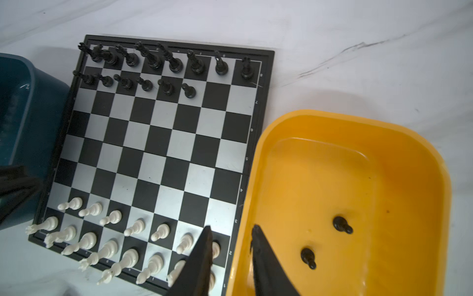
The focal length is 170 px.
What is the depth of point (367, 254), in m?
0.19
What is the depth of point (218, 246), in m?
0.20
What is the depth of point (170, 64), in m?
0.24
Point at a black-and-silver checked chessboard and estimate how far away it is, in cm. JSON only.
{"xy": [153, 154], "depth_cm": 23.3}
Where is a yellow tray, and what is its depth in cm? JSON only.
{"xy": [358, 169], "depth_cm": 20.5}
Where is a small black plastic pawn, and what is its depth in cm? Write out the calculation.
Position in the image: (166, 86)
Edge pixels: (159, 79), (172, 93)
Apparent size = sqrt((172 - 159)^2 + (93 - 79)^2) = 19 px
Actual size ≈ 2.5 cm
Depth = focal length * actual size / apparent size = 170 * 2.5 / 19 = 22.4 cm
